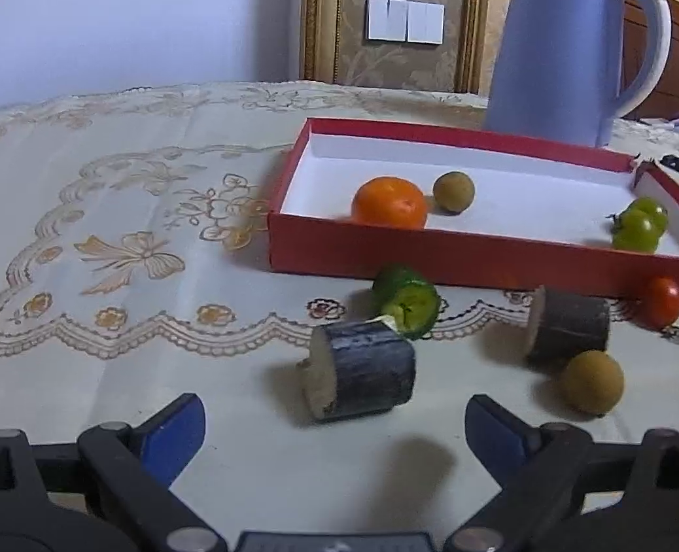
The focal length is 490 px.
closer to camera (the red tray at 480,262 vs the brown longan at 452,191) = the red tray
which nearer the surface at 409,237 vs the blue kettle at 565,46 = the surface at 409,237
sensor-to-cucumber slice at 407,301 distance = 0.213 m
